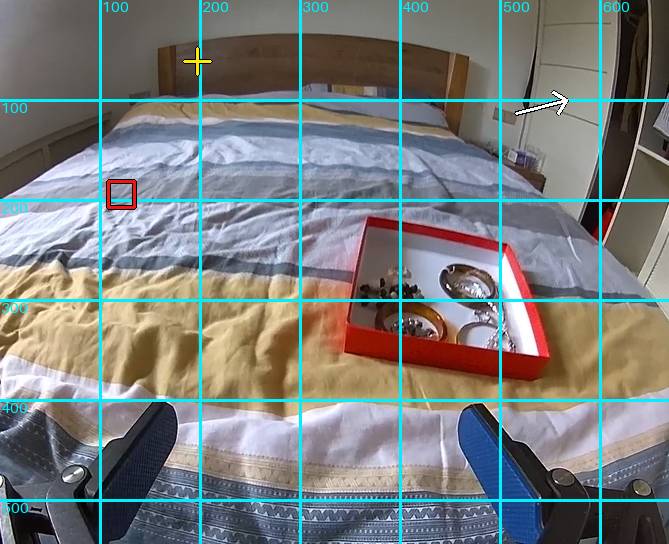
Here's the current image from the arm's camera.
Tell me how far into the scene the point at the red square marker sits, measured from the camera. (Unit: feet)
roughly 1.9 ft
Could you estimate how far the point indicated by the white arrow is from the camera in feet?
roughly 4.4 ft
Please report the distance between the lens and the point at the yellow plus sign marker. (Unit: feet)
roughly 5.2 ft
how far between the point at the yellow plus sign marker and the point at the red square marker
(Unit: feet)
roughly 5.2 ft
